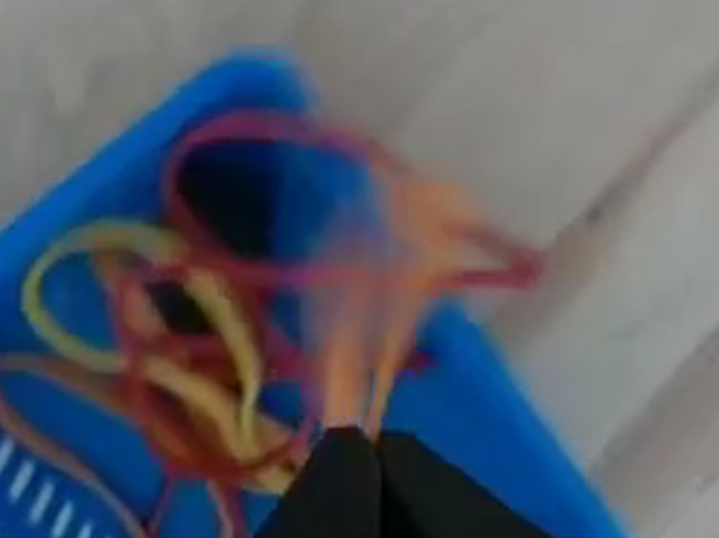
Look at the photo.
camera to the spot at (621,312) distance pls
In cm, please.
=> 22.9 cm
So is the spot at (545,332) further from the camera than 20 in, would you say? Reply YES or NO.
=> NO
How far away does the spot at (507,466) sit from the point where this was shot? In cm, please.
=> 18.7 cm
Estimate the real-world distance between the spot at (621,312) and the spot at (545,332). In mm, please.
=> 19 mm
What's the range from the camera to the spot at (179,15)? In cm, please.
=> 19.6 cm
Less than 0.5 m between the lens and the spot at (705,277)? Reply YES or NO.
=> YES
